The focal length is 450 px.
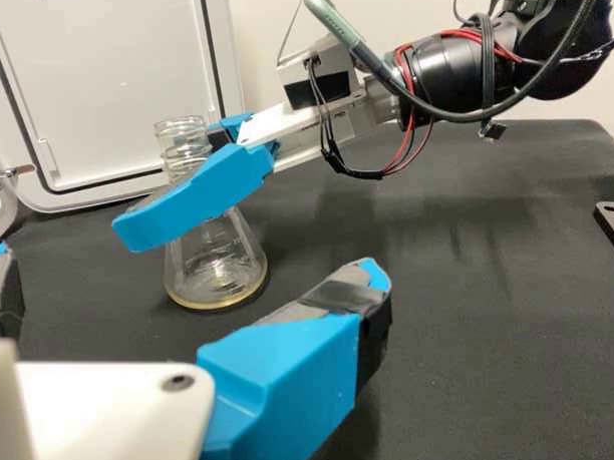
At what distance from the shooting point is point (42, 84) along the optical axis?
0.43 metres

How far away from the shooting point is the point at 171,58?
476 millimetres

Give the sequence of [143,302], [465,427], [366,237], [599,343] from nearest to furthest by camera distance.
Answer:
[465,427] → [599,343] → [143,302] → [366,237]

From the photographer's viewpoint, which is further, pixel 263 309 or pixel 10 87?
pixel 10 87

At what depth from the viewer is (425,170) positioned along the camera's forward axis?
0.53 m

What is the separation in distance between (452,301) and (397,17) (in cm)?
45.3

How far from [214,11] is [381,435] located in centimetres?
43.4

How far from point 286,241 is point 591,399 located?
248mm

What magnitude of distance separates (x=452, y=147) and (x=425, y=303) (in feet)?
1.07

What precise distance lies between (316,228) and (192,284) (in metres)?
0.14

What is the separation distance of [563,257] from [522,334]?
0.10m

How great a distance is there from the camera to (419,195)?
0.47 metres

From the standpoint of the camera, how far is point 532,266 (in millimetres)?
348

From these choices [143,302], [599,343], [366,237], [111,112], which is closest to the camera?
[599,343]

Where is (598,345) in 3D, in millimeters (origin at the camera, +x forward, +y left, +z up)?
(274, -174, -69)

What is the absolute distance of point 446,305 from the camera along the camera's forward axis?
31.5cm

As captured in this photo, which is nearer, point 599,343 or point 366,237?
point 599,343

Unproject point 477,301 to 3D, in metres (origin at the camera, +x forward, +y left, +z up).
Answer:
(0.316, -0.118, -0.050)

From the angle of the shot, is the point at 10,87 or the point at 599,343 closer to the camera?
the point at 599,343

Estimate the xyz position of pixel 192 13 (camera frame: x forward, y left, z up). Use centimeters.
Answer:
(46.7, 11.9, 22.4)

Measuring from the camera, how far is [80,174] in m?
0.48

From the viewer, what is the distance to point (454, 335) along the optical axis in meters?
0.29

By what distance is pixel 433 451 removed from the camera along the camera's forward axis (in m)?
0.22
